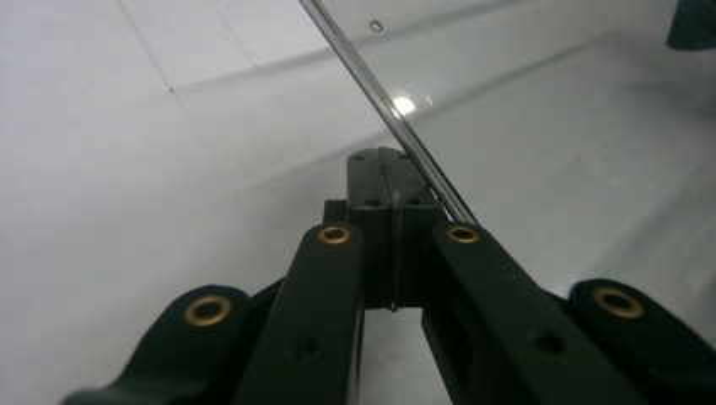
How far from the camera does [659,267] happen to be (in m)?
0.141

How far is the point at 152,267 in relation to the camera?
0.317 ft

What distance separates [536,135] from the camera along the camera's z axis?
0.510ft

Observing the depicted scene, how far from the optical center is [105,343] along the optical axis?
87 mm

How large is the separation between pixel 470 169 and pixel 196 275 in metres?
0.100

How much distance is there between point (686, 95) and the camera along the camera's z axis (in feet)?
0.656

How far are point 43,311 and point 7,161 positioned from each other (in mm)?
44

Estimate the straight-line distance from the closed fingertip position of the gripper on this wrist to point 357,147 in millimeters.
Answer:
27

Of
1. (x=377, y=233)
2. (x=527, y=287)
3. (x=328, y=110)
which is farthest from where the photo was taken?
(x=328, y=110)

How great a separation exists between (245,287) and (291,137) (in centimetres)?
5.2

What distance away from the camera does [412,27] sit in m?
0.167

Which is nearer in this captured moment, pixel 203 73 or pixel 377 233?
pixel 377 233

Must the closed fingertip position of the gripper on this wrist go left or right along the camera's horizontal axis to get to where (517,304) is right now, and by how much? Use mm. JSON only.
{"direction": "right", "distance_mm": 20}

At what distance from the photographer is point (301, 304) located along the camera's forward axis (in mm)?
58

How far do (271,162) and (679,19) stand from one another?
0.195 m

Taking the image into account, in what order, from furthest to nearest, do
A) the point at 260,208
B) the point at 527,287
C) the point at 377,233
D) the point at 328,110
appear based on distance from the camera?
the point at 328,110 → the point at 260,208 → the point at 377,233 → the point at 527,287

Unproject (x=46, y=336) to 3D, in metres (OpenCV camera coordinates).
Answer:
(-0.073, 0.031, 0.085)

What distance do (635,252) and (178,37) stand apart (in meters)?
0.190

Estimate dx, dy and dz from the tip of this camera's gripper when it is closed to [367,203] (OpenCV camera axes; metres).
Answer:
(-0.003, 0.005, -0.021)

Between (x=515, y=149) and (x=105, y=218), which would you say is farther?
(x=515, y=149)

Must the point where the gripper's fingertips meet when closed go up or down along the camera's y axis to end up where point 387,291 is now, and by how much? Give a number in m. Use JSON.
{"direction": "down", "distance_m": 0.026}

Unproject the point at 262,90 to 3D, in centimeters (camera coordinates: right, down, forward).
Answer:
(-3.4, -4.0, 13.1)

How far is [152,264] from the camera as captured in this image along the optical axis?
97mm

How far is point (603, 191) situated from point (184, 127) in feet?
0.533

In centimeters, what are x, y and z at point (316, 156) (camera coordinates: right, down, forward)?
(-1.4, -1.6, 12.4)

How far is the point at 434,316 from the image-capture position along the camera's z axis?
0.264 feet
